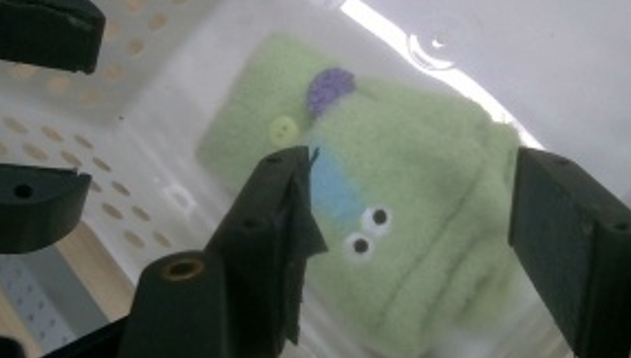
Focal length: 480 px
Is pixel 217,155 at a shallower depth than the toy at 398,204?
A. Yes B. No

B.

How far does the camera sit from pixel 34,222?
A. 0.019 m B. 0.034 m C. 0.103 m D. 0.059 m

C.

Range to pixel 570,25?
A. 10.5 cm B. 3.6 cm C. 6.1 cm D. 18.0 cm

D.

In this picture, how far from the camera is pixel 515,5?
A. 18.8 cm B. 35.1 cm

A.

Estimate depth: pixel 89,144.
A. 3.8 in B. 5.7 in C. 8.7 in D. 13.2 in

C.

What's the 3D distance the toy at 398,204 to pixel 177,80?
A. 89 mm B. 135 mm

B.

